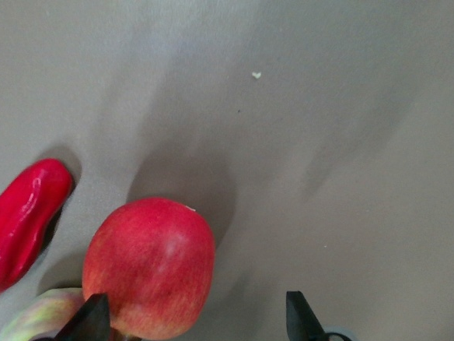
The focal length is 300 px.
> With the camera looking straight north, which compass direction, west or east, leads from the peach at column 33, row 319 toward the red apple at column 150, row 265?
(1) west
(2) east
(2)
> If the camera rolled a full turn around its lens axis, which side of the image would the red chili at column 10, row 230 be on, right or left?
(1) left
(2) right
(1)
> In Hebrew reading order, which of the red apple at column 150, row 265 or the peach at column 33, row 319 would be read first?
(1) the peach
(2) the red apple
(2)
